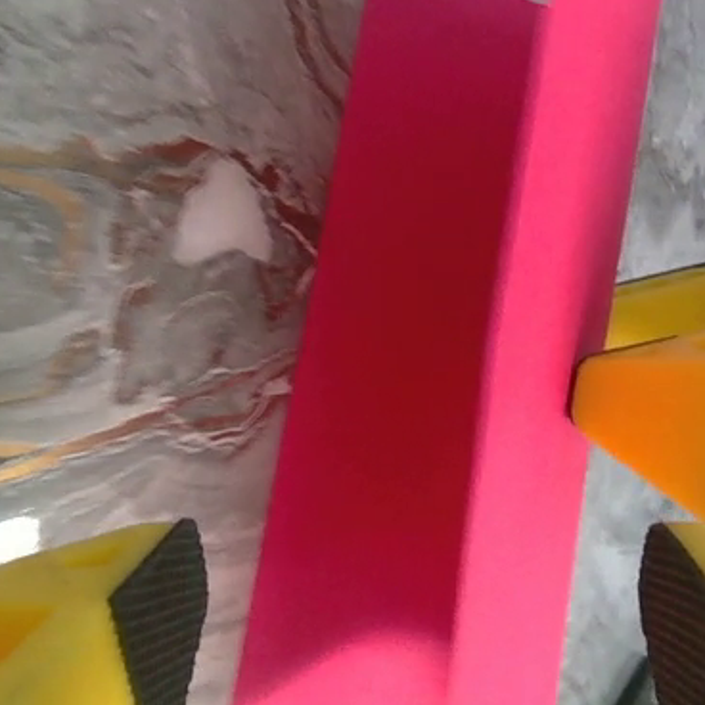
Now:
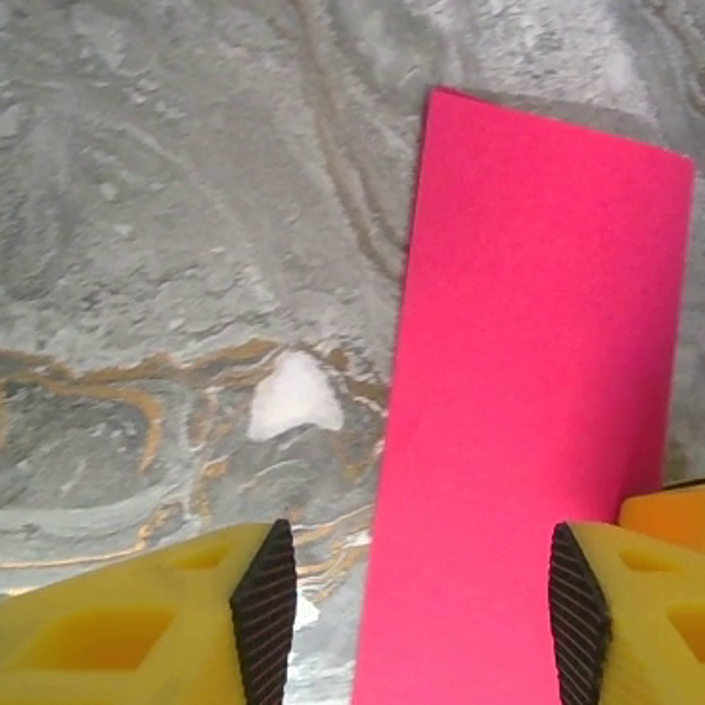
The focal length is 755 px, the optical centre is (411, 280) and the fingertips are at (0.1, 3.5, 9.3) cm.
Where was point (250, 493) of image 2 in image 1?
[173, 327]
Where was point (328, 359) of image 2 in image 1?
[260, 175]
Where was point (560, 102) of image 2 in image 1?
out of view
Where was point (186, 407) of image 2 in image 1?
[108, 211]
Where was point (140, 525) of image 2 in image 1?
[50, 360]
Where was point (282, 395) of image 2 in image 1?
[212, 212]
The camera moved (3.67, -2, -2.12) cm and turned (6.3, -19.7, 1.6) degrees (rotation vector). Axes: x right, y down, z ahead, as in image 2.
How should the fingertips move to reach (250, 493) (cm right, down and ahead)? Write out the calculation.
Same point in image 1: (173, 327)
Lens distortion: small
Without the rotation = (173, 327) rotated by (-6.3, 19.7, -1.6) degrees = (441, 411)
Shift in x = 441 - 250 = 191 px
Pixels from centre = 441 - 411 = 30 px
Depth = (focal length × move right - pixels from centre × move ahead) / shift = (755 × 3.67 - 30 × (-2.12)) / 191 = (2770.85 - (-63.6)) / 191 = 2834.45 / 191 = 14.8 cm
Right of the camera = (x - centre x) × depth / focal length = (250 - 411) × 14.8 / 755 = -3.2 cm
Down from the camera = (y - centre y) × depth / focal length = (493 - 280) × 14.8 / 755 = 4.2 cm
Offset = (right, down, depth) - fingertips = (-3.2, 4.2, 14.8) - (0.1, 3.5, 9.3) = (-3.3, 0.7, 5.5) cm
Would closing now pinch that exact spot? no
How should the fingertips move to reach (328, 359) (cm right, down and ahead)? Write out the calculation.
Same point in image 1: (260, 175)
Lens distortion: small
Without the rotation = (260, 175) rotated by (-6.3, 19.7, -1.6) degrees = (521, 261)
Shift in x = 521 - 328 = 193 px
Pixels from centre = 521 - 411 = 110 px
Depth = (focal length × move right - pixels from centre × move ahead) / shift = (755 × 3.67 - 110 × (-2.12)) / 193 = (2770.85 - (-233.2)) / 193 = 3004.05 / 193 = 15.6 cm
Right of the camera = (x - centre x) × depth / focal length = (328 - 411) × 15.6 / 755 = -1.7 cm
Down from the camera = (y - centre y) × depth / focal length = (359 - 280) × 15.6 / 755 = 1.6 cm
Offset = (right, down, depth) - fingertips = (-1.7, 1.6, 15.6) - (0.1, 3.5, 9.3) = (-1.8, -1.9, 6.3) cm
Would closing now pinch that exact spot? no
